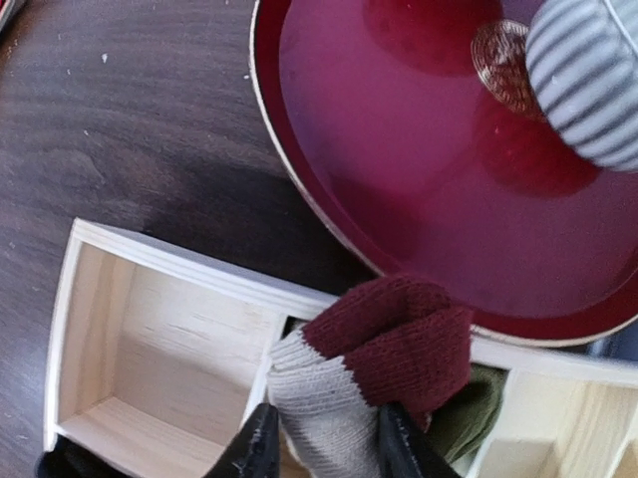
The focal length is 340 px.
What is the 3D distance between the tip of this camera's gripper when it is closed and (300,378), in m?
0.021

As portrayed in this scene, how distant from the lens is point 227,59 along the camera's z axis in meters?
0.163

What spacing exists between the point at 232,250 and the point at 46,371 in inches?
5.91

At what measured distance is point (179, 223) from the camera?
154 mm

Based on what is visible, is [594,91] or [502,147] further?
[502,147]

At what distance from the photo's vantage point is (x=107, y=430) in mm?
114

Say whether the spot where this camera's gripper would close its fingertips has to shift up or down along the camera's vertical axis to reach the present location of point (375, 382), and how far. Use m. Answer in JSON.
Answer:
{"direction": "up", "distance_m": 0.017}

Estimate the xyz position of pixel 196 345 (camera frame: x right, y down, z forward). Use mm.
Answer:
(-60, 51, 147)

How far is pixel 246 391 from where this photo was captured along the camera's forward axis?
0.473ft

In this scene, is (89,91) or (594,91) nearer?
(594,91)

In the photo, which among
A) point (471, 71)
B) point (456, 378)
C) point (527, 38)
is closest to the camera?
point (456, 378)

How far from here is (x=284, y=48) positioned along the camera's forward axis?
157 mm

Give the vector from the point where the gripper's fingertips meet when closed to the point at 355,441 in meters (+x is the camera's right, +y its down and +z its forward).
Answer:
(0.007, 0.003, -0.009)

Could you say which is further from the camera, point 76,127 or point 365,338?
point 76,127

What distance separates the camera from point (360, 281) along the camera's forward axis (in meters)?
0.150

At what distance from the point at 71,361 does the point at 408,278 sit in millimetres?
136

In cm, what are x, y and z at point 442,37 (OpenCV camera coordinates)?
(6.7, -11.3, 16.0)

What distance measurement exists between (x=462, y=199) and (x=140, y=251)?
0.138 m

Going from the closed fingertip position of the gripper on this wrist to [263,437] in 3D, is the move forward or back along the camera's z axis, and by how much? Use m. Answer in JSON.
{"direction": "back", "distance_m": 0.021}

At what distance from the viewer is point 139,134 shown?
0.160 metres

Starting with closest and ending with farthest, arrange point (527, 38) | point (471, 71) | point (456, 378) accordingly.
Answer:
point (456, 378) < point (527, 38) < point (471, 71)

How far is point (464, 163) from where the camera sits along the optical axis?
0.501ft

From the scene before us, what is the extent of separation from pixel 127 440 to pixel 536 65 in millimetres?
257

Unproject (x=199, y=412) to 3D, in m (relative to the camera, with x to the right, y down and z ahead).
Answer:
(-0.061, 0.086, 0.143)

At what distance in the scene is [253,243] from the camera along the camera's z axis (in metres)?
0.152

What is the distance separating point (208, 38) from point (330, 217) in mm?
134

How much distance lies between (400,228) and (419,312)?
68 mm
